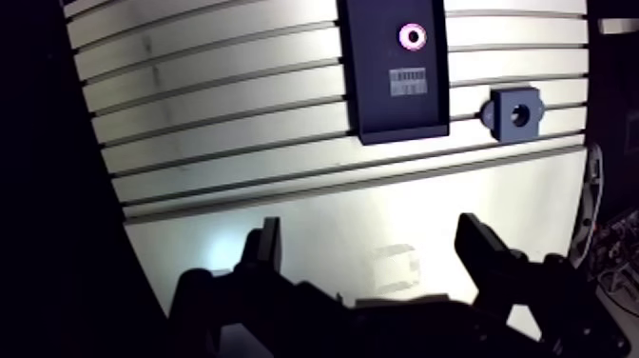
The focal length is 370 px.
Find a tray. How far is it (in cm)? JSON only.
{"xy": [373, 94], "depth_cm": 46.5}
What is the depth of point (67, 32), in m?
0.413
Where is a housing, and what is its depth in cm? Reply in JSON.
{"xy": [500, 129], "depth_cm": 47.2}
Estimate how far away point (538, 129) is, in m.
0.471
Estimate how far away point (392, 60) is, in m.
0.447
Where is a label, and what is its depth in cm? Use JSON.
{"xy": [408, 80], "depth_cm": 45.8}
